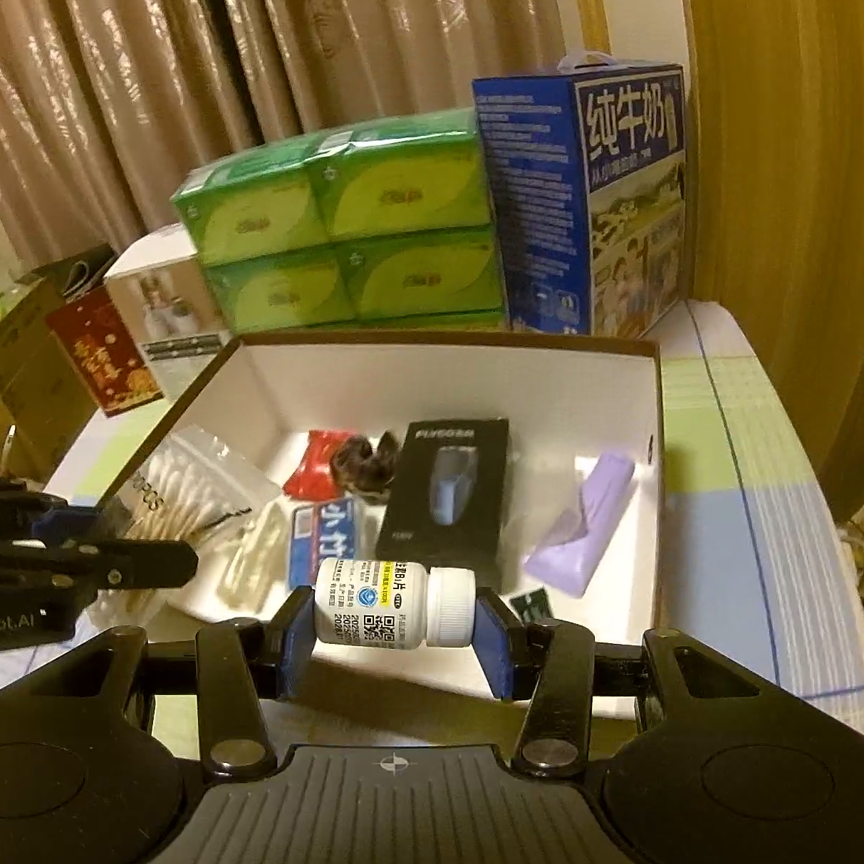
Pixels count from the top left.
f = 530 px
Query: To pick up the small white bottle, how wide is it across in centimetres?
Result: 2.1
Query: Which object lies further away from the lens, the box at <582, 150> or the small white bottle?
Result: box
Query: Compute the real length of the small white bottle. I need it in centimetres.
Result: 3.8
